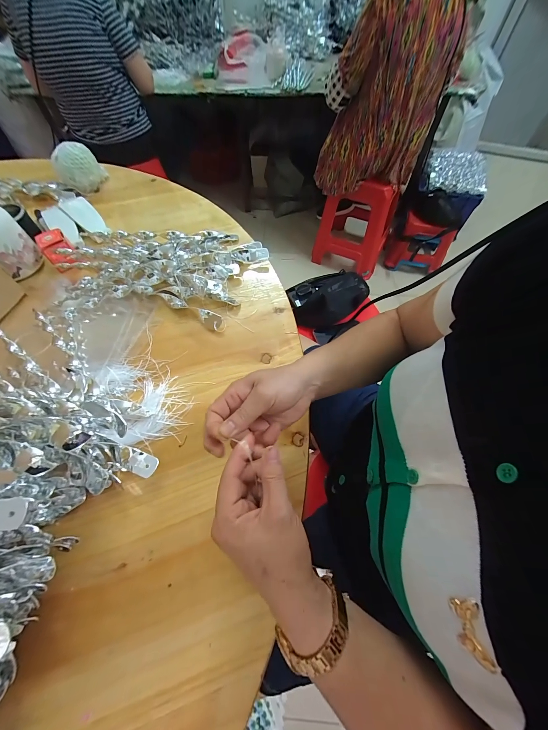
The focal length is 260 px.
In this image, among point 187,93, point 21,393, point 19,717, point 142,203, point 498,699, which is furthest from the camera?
point 187,93

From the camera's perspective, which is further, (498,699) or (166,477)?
(166,477)

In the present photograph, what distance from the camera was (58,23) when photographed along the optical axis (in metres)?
0.804

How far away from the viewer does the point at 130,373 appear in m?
0.394

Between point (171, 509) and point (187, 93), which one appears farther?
point (187, 93)

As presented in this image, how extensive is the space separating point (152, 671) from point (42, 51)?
5.067 ft

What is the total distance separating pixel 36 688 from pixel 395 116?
153.7 centimetres

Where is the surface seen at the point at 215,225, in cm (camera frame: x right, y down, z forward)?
(-12.7, -30.2, 56.8)

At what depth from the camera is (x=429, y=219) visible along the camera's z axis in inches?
49.99

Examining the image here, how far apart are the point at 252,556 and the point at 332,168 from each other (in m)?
1.396

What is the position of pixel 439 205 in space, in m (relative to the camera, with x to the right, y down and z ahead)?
(0.824, -0.795, 1.302)

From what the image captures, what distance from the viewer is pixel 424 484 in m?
0.220

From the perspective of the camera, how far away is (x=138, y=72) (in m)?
1.019

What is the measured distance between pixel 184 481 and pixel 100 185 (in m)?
0.704

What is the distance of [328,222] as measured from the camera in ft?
4.320

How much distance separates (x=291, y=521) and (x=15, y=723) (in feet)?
1.031

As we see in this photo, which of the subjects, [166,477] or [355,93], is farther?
[355,93]

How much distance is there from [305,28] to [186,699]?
86.40 inches

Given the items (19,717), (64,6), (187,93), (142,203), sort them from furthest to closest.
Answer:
(187,93) → (64,6) → (142,203) → (19,717)

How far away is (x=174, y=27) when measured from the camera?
3.836 feet

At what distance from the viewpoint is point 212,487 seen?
326 mm

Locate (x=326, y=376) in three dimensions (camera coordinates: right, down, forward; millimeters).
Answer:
(61, 14, 305)

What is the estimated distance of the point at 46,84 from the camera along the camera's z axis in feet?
2.969
